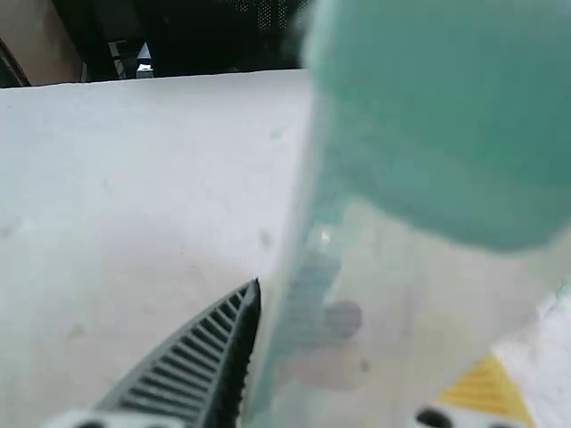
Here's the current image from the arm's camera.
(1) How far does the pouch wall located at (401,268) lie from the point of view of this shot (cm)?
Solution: 23.3 centimetres
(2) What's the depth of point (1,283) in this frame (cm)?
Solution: 26.2 centimetres
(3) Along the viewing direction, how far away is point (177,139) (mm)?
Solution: 370 millimetres
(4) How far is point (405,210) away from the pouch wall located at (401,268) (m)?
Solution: 0.034 metres
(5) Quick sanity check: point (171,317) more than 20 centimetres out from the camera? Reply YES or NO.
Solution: YES
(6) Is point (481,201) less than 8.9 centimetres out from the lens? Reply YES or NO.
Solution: NO
